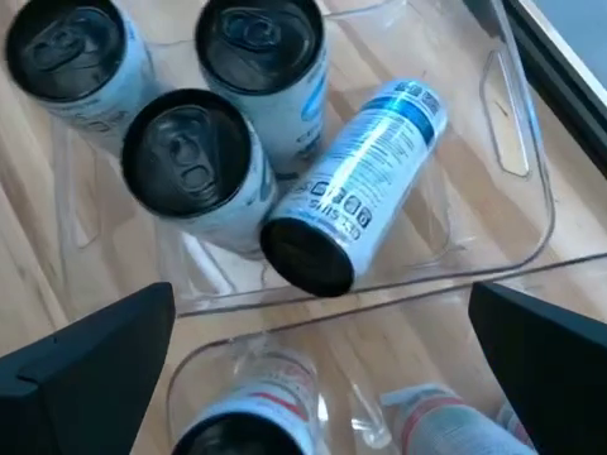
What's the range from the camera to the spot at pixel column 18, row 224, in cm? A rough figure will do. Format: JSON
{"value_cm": 32}
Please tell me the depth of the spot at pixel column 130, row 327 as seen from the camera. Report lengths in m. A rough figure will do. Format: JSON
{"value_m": 0.08}
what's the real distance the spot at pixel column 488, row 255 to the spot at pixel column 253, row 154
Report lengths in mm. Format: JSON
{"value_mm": 220}
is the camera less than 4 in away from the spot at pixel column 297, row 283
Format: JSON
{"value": false}
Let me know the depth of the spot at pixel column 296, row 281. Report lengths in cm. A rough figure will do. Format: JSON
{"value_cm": 22}
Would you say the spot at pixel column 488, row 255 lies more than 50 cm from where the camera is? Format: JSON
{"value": false}
